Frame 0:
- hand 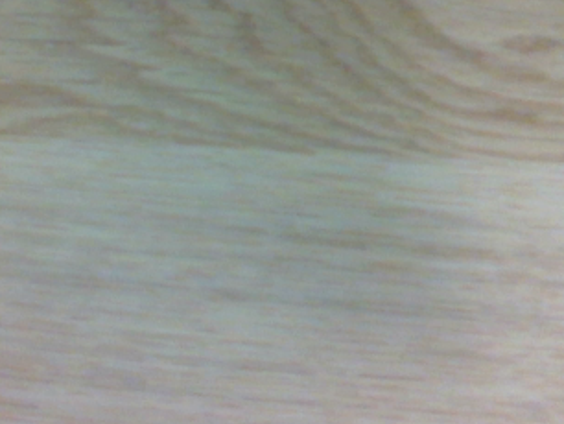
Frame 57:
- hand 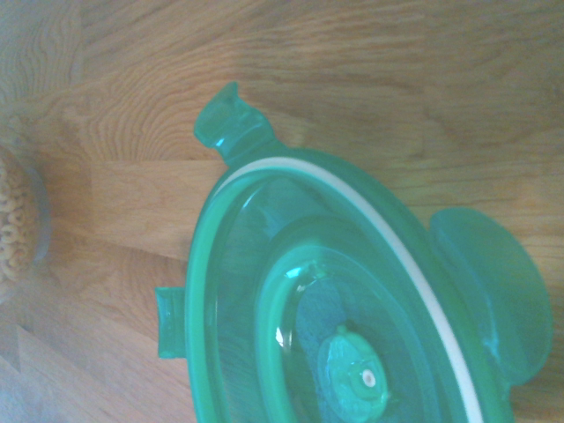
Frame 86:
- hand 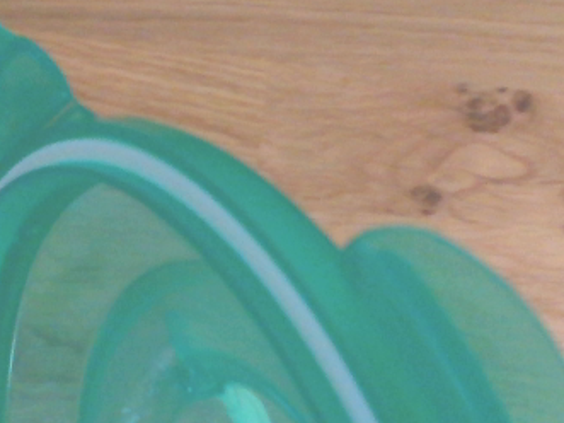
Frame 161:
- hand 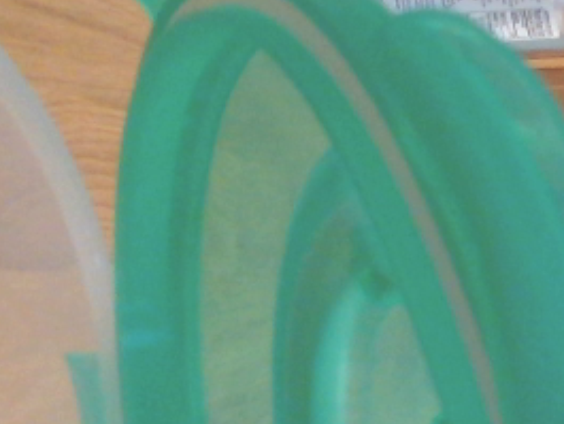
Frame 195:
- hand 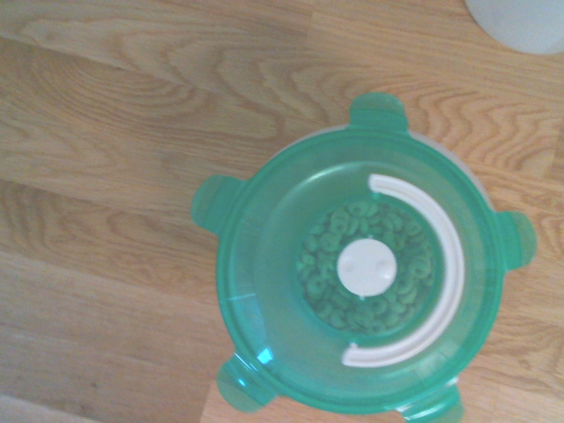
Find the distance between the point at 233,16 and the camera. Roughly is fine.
0.39m.
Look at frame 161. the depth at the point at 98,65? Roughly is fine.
0.42m.
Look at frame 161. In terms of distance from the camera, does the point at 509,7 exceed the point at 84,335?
Yes.
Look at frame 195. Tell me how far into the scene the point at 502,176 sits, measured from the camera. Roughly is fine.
0.39m.
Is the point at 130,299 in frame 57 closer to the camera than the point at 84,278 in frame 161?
Yes.
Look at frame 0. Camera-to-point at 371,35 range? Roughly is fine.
0.19m.
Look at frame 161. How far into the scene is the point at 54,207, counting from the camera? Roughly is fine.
0.39m.
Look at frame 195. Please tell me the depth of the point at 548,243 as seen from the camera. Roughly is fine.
0.38m.
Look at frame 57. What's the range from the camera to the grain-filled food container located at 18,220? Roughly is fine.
0.37m.
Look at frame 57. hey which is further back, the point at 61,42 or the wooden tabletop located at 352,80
The point at 61,42.
